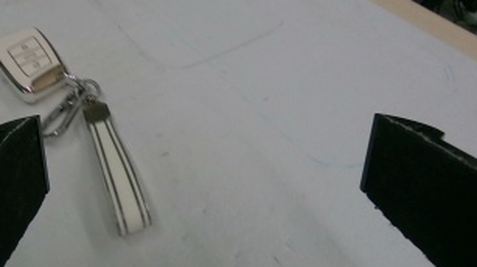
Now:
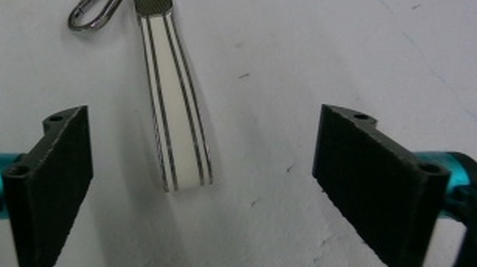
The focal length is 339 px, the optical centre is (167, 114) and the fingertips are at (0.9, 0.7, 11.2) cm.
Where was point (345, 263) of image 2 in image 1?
out of view
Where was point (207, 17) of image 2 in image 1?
[135, 120]
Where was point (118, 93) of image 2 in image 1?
[77, 178]
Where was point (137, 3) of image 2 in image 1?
[86, 116]
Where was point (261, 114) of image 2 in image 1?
[180, 177]
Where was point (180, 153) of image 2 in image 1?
[127, 206]
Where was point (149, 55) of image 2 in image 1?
[98, 146]
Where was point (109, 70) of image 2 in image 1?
[69, 163]
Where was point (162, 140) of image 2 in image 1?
[113, 198]
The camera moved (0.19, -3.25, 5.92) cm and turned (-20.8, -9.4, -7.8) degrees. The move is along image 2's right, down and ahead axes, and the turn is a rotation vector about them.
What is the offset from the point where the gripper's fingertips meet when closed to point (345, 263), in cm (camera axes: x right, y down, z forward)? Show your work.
Match in image 1: out of view, so can't triangulate
Depth by eye ≈ 12.0 cm
Right of the camera = (x - centre x) × depth / focal length = (345 - 167) × 12.0 / 339 = 6.3 cm
Down from the camera = (y - centre y) × depth / focal length = (263 - 114) × 12.0 / 339 = 5.3 cm
From the fingertips = (right, down, depth) - fingertips = (6.3, 5.3, 12.0) - (0.9, 0.7, 11.2) = (5.4, 4.6, 0.8) cm
Is that point where the fingertips would close? no
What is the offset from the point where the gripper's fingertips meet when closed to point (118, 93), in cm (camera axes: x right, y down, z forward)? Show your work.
Match in image 1: (77, 178)
Lens distortion: small
Corrected for the turn = (77, 178) rotated by (20.8, 9.4, 7.8) degrees = (136, 45)
Parallax in y = 45 - 93 = -48 px
Pixels from centre = 45 - 114 = -69 px
Depth = (focal length × move down - pixels from centre × move ahead) / parallax = (339 × (-3.25) - (-69) × 5.92) / (-48) = (-1101.75 - (-408.48)) / (-48) = -693.27 / (-48) = 14.4 cm
Right of the camera = (x - centre x) × depth / focal length = (118 - 167) × 14.4 / 339 = -2.1 cm
Down from the camera = (y - centre y) × depth / focal length = (93 - 114) × 14.4 / 339 = -0.9 cm
From the fingertips = (right, down, depth) - fingertips = (-2.1, -0.9, 14.4) - (0.9, 0.7, 11.2) = (-3.0, -1.6, 3.2) cm
Is that point where the fingertips would close? no
